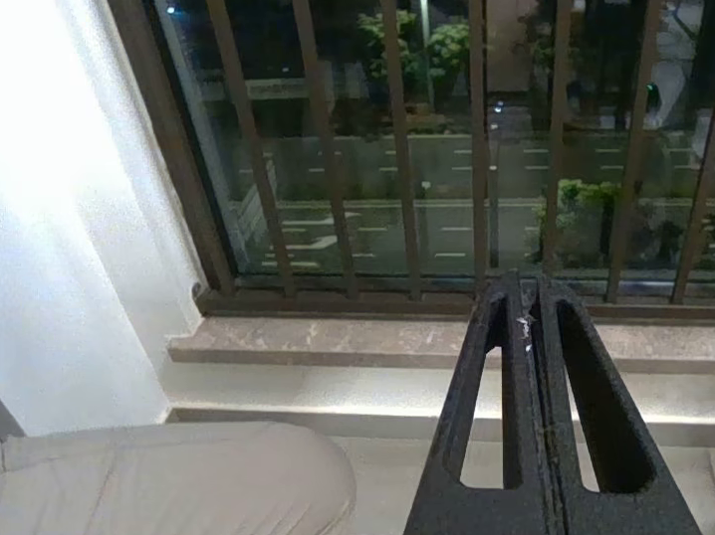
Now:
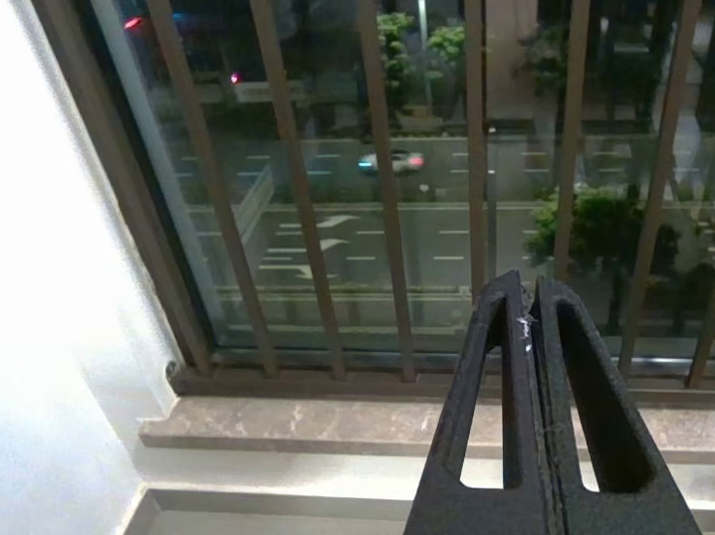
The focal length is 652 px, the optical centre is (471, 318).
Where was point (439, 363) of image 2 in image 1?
[444, 286]
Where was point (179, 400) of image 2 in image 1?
[204, 319]
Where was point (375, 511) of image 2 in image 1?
[385, 427]
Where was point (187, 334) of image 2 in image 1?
[214, 260]
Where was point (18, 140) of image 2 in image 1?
[70, 61]
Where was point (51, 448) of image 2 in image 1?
[91, 355]
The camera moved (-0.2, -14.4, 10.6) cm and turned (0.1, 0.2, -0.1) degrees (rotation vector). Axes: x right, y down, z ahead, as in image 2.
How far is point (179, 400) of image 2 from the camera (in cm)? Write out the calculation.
Same point in image 1: (204, 319)
Lens distortion: small
Corrected for the turn = (204, 319) rotated by (-0.1, -0.2, 0.1) degrees = (201, 320)
Parallax in y = 320 - 400 = -80 px
Pixels from centre = 320 - 318 = 2 px
Depth = (focal length * move down - pixels from centre * move ahead) / parallax = (652 * (-14.4) - 2 * 10.6) / (-80) = (-9388.8 - 21.2) / (-80) = -9410 / (-80) = 117.6 cm
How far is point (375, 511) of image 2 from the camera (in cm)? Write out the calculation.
Same point in image 1: (385, 427)
Lens distortion: small
Corrected for the turn = (385, 427) rotated by (-0.1, -0.2, 0.1) degrees = (382, 428)
Parallax in y = 428 - 511 = -83 px
Pixels from centre = 428 - 318 = 110 px
Depth = (focal length * move down - pixels from centre * move ahead) / parallax = (652 * (-14.4) - 110 * 10.6) / (-83) = (-9388.8 - 1166) / (-83) = -10554.8 / (-83) = 127.2 cm
